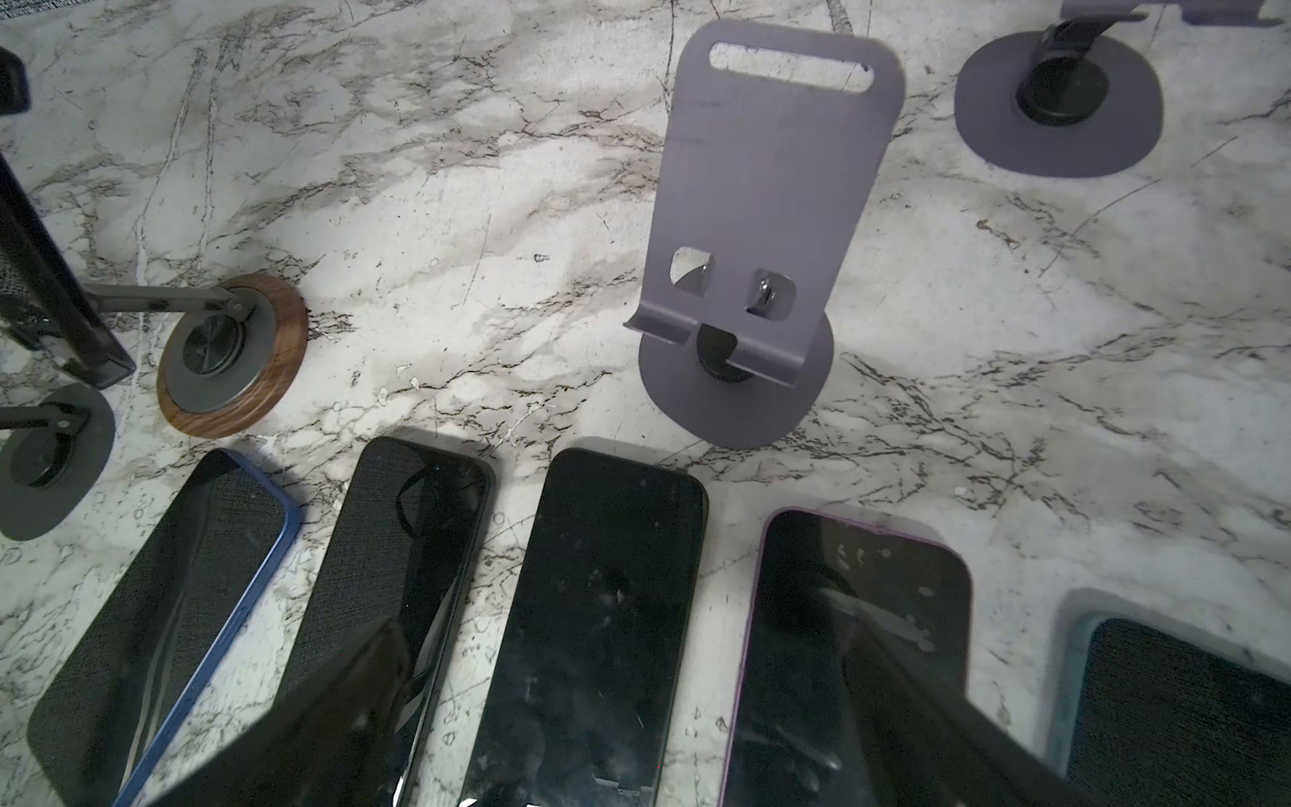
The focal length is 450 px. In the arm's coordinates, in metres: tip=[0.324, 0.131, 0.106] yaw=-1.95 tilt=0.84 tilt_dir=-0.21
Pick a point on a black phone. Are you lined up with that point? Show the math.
Black phone: pixel (419, 497)
Where the gripper would land if it went straight down: (673, 618)
Error right in the picture ≈ -0.118 m
Error up in the picture ≈ 0.045 m
Picture right, in the arm's axes = (cos(yaw), sin(yaw)) = (cos(-1.95), sin(-1.95)) = (-0.370, -0.929)
Picture up, in the arm's axes = (-sin(yaw), cos(yaw)) = (0.929, -0.370)
Move = error right × picture right + error up × picture up = -0.118 × (-0.370, -0.929) + 0.045 × (0.929, -0.370) = (0.085, 0.093) m
Goal = tip + move = (0.324, 0.131) + (0.085, 0.093) = (0.409, 0.224) m
Length of the move = √(0.085² + 0.093²) = 0.126 m
Lined up (within 0.02 m)? 0.126 ≥ 0.02, so no
